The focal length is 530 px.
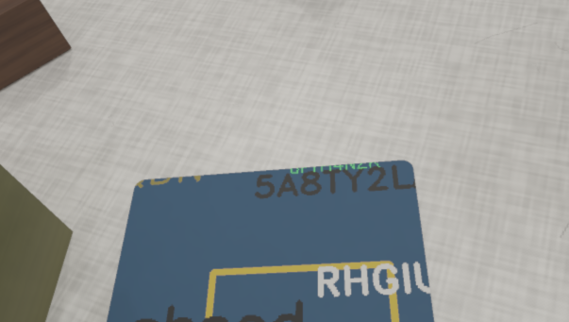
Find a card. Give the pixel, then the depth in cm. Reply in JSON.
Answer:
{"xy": [273, 262], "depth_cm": 14.3}

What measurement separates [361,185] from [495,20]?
80 millimetres

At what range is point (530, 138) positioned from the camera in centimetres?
15.3

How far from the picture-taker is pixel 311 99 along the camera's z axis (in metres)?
0.176

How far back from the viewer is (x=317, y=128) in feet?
0.552

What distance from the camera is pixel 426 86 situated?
0.171 metres

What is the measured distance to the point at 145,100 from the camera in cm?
18.8

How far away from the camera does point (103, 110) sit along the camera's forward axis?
189 mm

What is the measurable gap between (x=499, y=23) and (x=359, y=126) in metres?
0.063

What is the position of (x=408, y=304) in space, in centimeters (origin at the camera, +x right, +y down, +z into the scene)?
(3.1, 3.6, 13.1)

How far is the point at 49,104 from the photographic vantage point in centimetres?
19.5

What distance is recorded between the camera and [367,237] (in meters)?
0.143

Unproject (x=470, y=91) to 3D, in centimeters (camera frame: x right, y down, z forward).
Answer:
(5.9, -2.2, 16.7)
